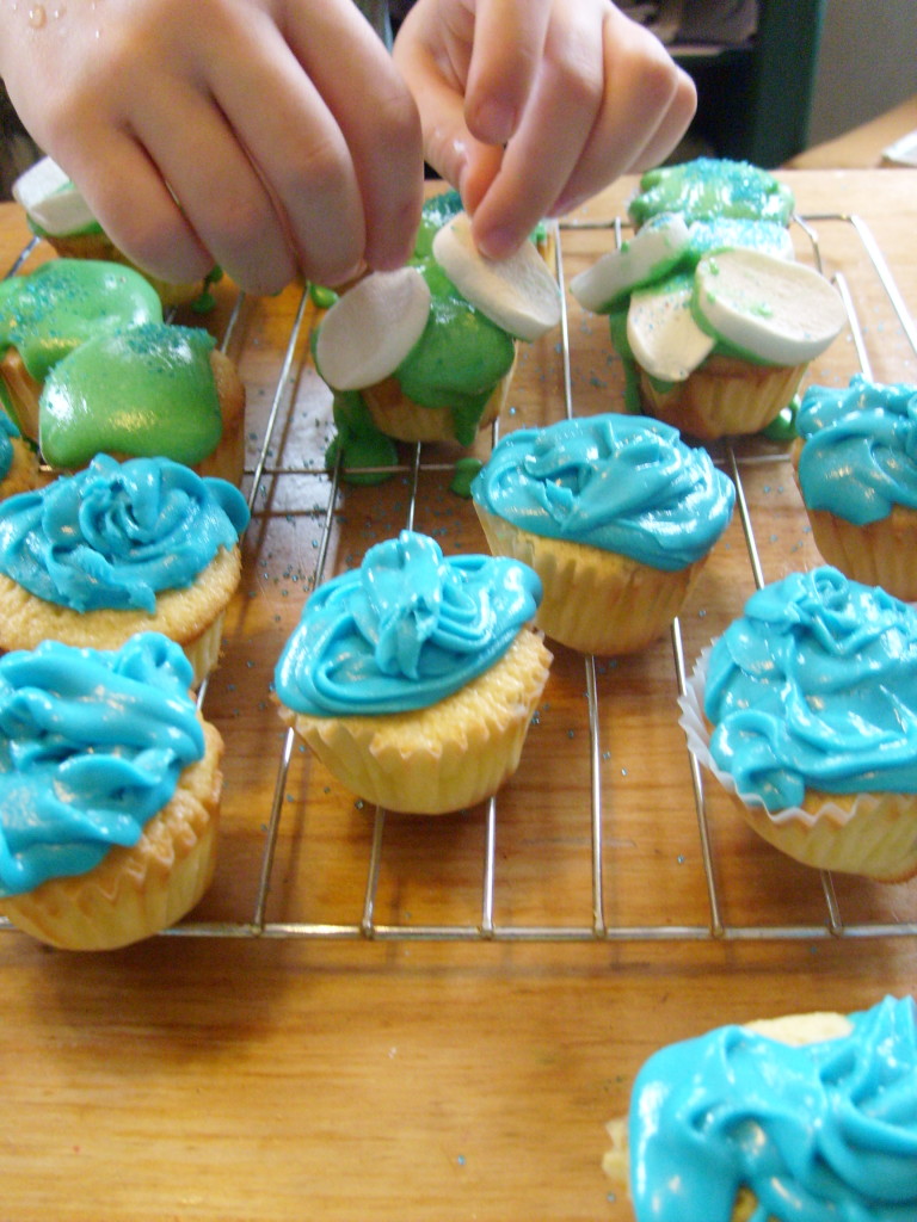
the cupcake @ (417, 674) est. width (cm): 4.9
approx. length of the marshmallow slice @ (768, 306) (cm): 3.5
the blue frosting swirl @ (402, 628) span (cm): 5.2
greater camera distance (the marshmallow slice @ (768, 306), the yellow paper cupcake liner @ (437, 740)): marshmallow slice
